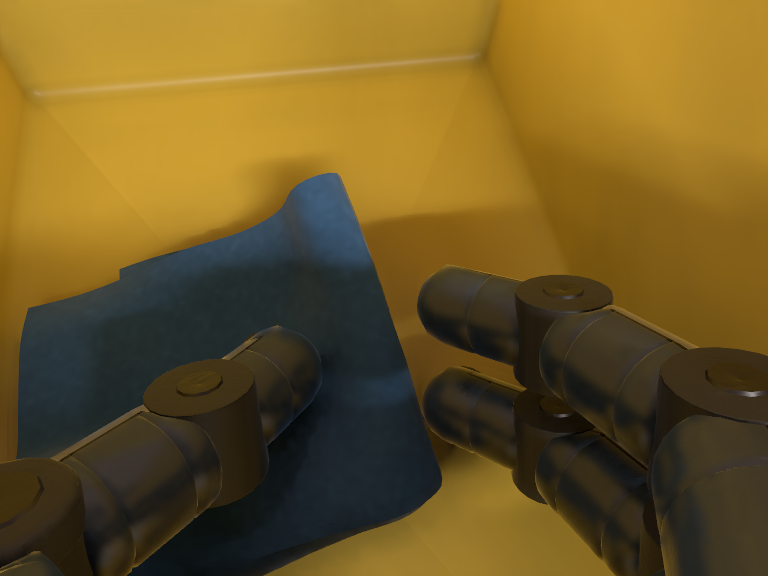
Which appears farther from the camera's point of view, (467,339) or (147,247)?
(147,247)

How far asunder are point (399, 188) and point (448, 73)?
1.97 inches

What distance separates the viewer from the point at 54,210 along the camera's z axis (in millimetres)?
161

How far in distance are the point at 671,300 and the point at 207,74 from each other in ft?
0.471

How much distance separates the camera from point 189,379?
10.4cm

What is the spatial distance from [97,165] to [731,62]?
0.152 meters

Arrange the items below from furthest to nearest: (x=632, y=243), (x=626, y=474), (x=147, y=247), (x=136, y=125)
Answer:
1. (x=136, y=125)
2. (x=147, y=247)
3. (x=632, y=243)
4. (x=626, y=474)

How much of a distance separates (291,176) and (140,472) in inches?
4.04

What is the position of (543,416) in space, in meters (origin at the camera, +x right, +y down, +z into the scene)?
(0.029, 0.023, 0.110)

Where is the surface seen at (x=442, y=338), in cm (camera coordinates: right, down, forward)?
(1.1, 1.0, 11.7)

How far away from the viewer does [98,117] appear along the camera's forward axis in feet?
0.583

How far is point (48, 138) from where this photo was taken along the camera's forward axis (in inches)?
6.80

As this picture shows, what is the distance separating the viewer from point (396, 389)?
126 mm

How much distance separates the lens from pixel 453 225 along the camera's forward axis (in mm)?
166

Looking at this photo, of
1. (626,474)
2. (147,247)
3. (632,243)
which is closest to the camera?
(626,474)

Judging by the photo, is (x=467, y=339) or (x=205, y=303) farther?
(x=205, y=303)

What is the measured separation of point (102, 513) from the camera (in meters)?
0.081

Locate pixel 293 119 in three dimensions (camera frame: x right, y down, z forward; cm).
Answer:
(-2.7, -5.0, 18.2)

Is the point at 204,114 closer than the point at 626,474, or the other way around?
the point at 626,474

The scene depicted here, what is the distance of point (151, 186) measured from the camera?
0.167m

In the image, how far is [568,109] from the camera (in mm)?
149

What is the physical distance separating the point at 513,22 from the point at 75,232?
0.432ft

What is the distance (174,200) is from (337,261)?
0.189 feet
